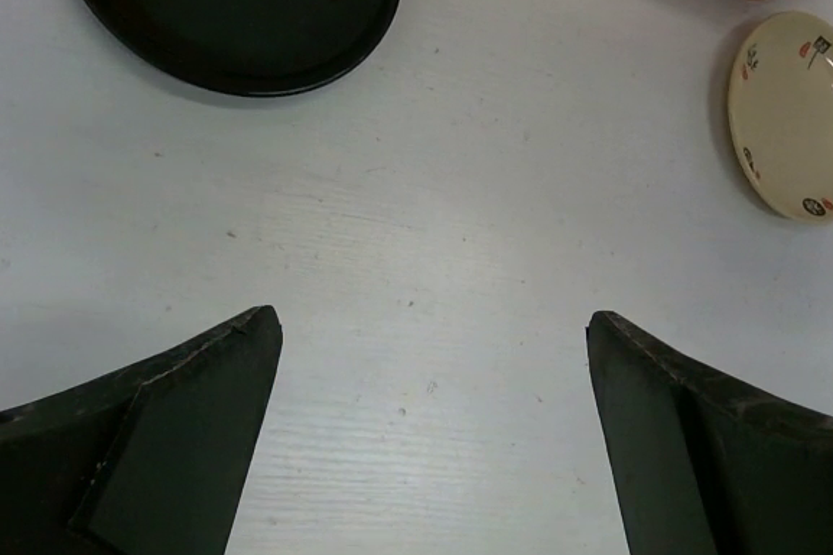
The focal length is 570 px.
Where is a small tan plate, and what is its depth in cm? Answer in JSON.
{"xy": [803, 119], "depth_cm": 41.5}
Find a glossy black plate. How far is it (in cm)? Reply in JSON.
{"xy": [249, 0], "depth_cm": 26.6}
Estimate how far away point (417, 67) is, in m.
0.304
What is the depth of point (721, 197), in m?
0.383
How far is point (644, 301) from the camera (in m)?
0.354
